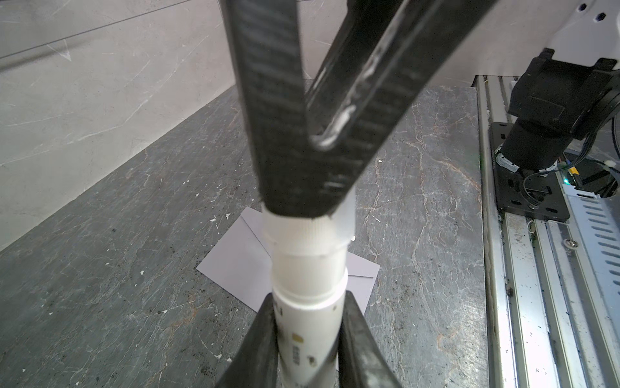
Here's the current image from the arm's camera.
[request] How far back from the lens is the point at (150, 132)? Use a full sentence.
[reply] The point at (150, 132) appears at a camera distance of 57.3 cm.
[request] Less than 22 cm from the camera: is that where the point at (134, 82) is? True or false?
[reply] false
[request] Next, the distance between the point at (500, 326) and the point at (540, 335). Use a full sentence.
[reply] The vector from the point at (500, 326) to the point at (540, 335) has a length of 3.1 cm.
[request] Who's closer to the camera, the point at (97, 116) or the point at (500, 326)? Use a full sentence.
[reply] Of the point at (97, 116) and the point at (500, 326), nearest the camera position is the point at (500, 326).
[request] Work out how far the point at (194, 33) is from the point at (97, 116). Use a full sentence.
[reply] As the crow flies, the point at (194, 33) to the point at (97, 116) is 33.9 cm.
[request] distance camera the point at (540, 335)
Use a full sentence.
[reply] The distance from the camera to the point at (540, 335) comes out to 20.3 cm.
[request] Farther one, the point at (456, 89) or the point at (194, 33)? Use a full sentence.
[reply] From the camera's viewpoint, the farther of the point at (456, 89) and the point at (194, 33) is the point at (194, 33).
